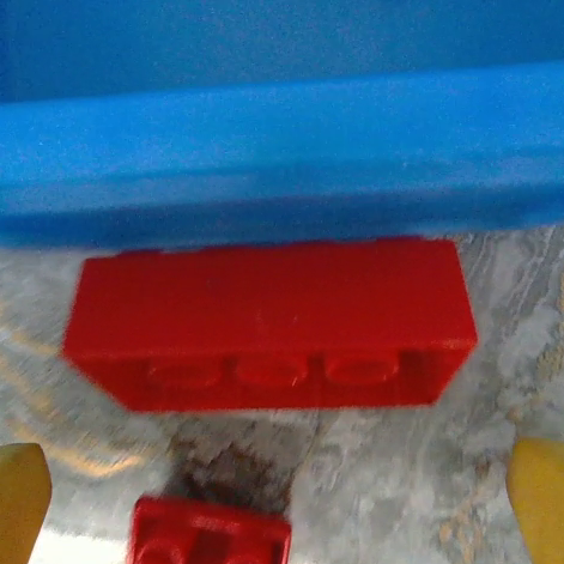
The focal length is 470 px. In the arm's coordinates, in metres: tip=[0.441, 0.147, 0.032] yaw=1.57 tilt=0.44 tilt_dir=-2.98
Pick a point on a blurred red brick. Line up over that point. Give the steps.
Blurred red brick: at (267, 323)
Spot straight below the gripper: (284, 441)
Offset right in the picture: about 0.000 m
Offset up in the picture: about 0.030 m
Picture right, in the arm's axes = (cos(yaw), sin(yaw)) = (cos(1.57), sin(1.57)) = (0.001, 1.000)
Picture up, in the arm's axes = (-sin(yaw), cos(yaw)) = (-1.000, 0.001)
Move = offset right * picture right + offset up * picture up = 0.000 * (0.001, 1.000) + 0.030 * (-1.000, 0.001) = (-0.030, 0.000) m
Target = tip + move = (0.441, 0.147) + (-0.030, 0.000) = (0.411, 0.147) m
Distance to move = sqrt((-0.030)^2 + 0.000^2) = 0.030 m
Lined up before moving (within 0.02 m)? 0.030 >= 0.02, so no
